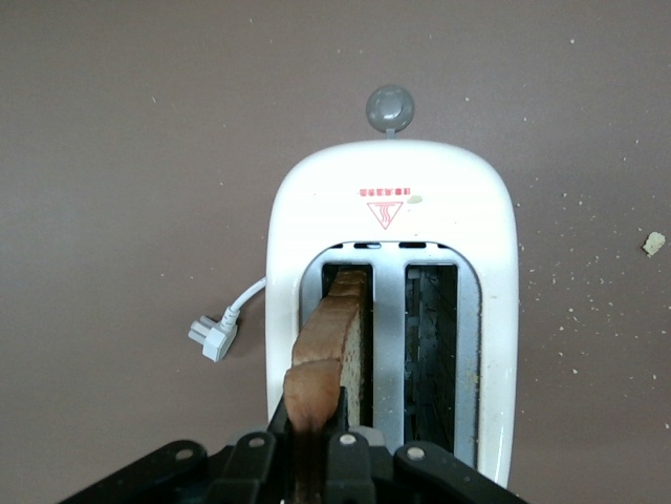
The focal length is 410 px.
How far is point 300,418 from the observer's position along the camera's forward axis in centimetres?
13.2

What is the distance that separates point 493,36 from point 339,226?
0.822 ft

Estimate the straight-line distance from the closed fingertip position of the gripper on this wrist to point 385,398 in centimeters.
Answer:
5.6

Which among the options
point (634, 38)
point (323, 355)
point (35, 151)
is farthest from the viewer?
point (35, 151)

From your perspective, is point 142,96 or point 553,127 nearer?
point 553,127

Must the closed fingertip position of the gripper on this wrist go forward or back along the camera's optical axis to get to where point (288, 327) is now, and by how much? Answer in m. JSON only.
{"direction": "forward", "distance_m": 0.039}

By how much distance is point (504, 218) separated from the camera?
19.5cm

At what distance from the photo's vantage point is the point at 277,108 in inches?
13.99

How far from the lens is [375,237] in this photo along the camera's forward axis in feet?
0.646

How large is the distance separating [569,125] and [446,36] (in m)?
0.126

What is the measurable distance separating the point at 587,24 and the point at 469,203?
25.1cm

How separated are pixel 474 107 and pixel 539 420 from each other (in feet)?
0.911

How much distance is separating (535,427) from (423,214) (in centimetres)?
27.3

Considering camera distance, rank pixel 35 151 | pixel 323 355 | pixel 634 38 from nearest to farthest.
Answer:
pixel 323 355
pixel 634 38
pixel 35 151

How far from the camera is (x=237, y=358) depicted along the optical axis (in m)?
0.378

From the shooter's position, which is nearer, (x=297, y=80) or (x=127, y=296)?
(x=297, y=80)

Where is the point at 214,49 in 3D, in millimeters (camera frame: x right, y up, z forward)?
(-110, 182, 357)

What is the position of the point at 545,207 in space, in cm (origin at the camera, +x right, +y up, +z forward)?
(17.4, 4.1, 34.0)

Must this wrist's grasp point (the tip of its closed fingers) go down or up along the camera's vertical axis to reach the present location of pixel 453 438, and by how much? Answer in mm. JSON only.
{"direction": "down", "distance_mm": 30}

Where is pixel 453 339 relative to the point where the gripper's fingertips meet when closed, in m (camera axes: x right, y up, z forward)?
(0.068, 0.021, 0.039)

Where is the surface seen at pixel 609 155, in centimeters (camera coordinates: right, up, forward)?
(22.3, 8.3, 33.2)

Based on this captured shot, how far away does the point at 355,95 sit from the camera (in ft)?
1.141

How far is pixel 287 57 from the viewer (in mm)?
351

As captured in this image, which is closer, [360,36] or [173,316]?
[360,36]

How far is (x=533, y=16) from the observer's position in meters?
0.329

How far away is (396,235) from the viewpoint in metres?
0.196

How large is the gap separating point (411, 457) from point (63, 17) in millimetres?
462
